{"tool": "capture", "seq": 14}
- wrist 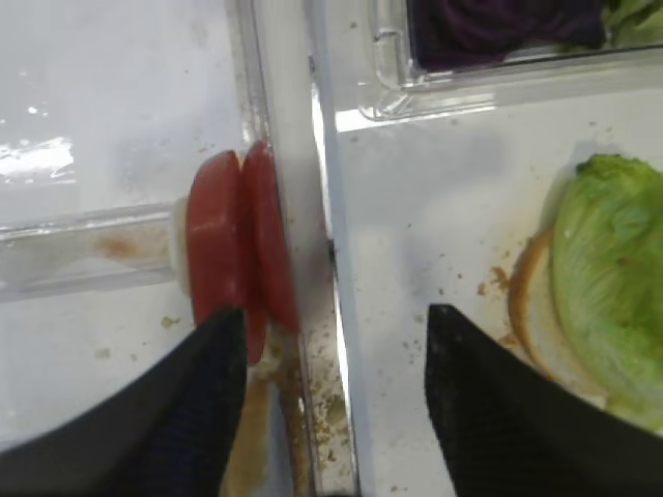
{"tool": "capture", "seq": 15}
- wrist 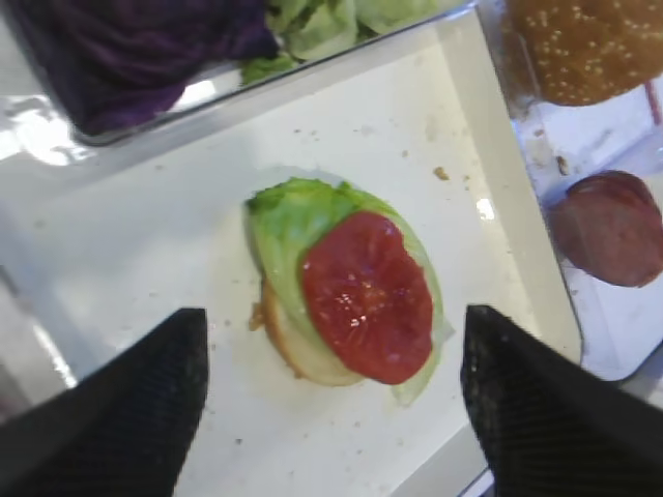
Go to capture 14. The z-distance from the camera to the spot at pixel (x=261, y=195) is 7.2 inches.
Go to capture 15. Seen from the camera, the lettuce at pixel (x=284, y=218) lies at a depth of 8.6 inches.
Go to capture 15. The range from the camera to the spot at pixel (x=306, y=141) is 9.7 inches.
